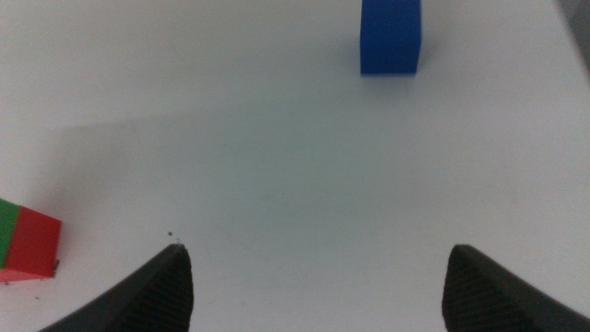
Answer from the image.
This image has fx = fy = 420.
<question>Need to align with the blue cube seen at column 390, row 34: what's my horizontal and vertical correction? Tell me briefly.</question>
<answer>It needs 2.8 inches to the right and 2.1 inches up.</answer>
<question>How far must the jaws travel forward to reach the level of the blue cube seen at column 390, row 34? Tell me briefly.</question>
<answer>10.2 inches along the approach axis.</answer>
